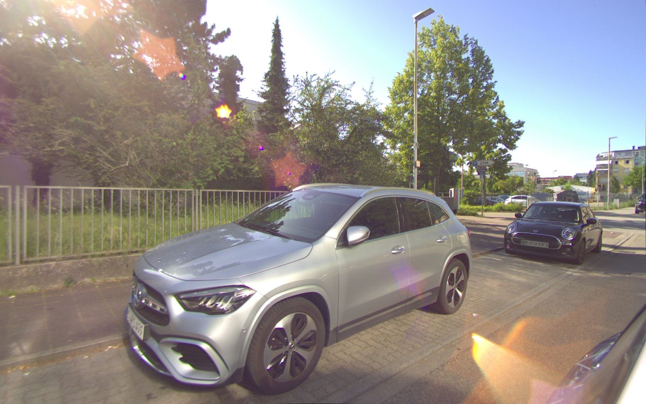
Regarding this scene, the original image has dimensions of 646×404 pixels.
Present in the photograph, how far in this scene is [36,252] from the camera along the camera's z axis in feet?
16.3

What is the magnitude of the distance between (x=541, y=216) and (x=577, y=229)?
1241mm

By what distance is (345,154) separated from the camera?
13.4 metres

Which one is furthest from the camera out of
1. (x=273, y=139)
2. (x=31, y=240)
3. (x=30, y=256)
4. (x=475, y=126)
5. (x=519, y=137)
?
(x=519, y=137)

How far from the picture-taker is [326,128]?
12.5 m

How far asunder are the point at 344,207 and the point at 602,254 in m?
9.79

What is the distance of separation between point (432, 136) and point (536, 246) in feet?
55.1

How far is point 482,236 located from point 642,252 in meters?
4.18

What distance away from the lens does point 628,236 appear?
42.2ft

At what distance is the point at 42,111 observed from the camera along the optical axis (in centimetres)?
724

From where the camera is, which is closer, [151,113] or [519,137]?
[151,113]

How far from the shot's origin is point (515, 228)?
28.9 feet

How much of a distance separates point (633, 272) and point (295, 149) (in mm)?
9204

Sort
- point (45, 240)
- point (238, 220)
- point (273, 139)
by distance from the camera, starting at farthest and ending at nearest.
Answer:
point (273, 139)
point (45, 240)
point (238, 220)

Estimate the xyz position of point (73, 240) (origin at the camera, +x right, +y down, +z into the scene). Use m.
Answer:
(-4.07, 0.68, 5.55)

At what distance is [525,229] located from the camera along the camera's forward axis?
8.44 meters

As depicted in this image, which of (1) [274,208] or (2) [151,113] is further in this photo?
(2) [151,113]

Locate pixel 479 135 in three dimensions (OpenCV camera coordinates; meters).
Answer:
(10.35, -3.86, 21.41)

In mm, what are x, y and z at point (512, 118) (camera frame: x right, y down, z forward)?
(15884, -6286, 27392)

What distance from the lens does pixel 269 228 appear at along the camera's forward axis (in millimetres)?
3302

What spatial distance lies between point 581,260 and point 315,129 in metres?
8.63

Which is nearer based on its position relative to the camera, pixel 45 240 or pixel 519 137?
pixel 45 240

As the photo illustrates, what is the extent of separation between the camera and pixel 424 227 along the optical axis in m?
3.94
